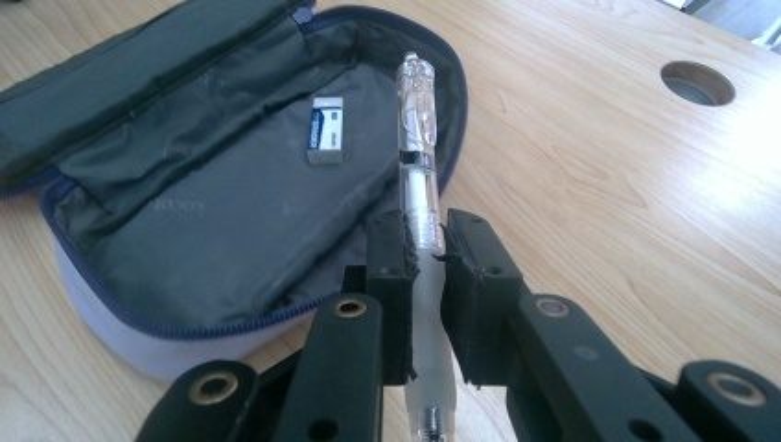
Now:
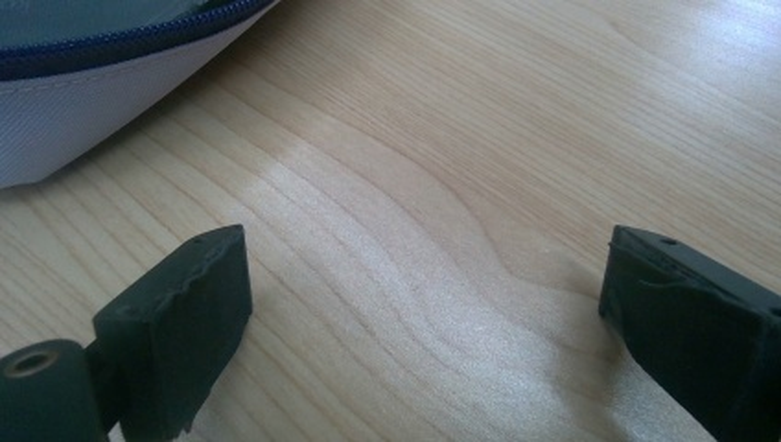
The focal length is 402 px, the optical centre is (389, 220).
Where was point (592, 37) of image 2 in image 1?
[612, 294]
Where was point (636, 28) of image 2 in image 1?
[647, 290]
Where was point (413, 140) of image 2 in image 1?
hidden
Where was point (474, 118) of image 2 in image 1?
hidden
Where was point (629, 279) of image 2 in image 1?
on the gripper
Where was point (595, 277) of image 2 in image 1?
out of view
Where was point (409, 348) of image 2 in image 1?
out of view
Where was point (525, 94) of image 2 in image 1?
hidden
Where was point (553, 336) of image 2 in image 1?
out of view
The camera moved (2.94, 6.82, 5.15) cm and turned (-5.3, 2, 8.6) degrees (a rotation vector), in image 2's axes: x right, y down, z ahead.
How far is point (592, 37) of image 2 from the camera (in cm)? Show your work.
In image 1: (612, 294)
Lens distortion: small
Without the rotation = (612, 294) rotated by (5.3, -2, -8.6) degrees = (598, 223)
Disparity in y = 223 − 37 = 186 px
Pixels from centre = 223 − 220 = 3 px
Depth = (focal length × move down − pixels from centre × move ahead) ÷ disparity = (402 × 6.82 − 3 × 5.15) ÷ 186 = (2741.64 − 15.45) ÷ 186 = 2726.19 ÷ 186 = 14.7 cm
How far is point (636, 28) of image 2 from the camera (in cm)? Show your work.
In image 1: (647, 290)
Lens distortion: small
Without the rotation = (647, 290) rotated by (5.3, -2, -8.6) degrees = (630, 214)
Disparity in y = 214 − 28 = 186 px
Pixels from centre = 214 − 220 = -6 px
Depth = (focal length × move down − pixels from centre × move ahead) ÷ disparity = (402 × 6.82 − (-6) × 5.15) ÷ 186 = (2741.64 − (-30.9)) ÷ 186 = 2772.54 ÷ 186 = 14.9 cm
